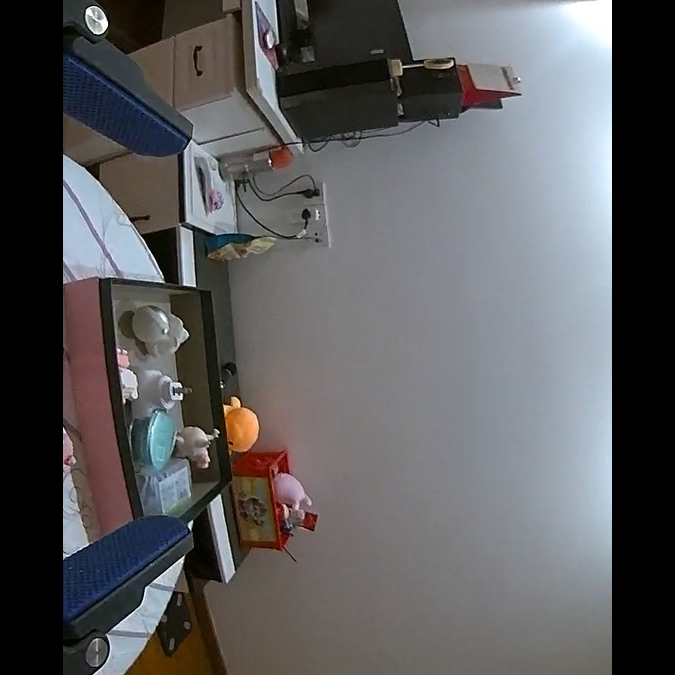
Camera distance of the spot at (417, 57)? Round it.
143 cm.
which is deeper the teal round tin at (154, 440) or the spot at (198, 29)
The spot at (198, 29).
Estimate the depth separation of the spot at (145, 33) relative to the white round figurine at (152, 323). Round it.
110 cm.
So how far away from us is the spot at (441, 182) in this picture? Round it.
145 cm.
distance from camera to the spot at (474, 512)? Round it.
150 cm.
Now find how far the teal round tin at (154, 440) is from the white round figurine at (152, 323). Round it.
13 cm.
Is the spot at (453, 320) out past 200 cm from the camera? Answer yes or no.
No.
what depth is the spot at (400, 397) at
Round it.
151 cm.
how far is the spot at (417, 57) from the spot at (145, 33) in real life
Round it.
128 cm.
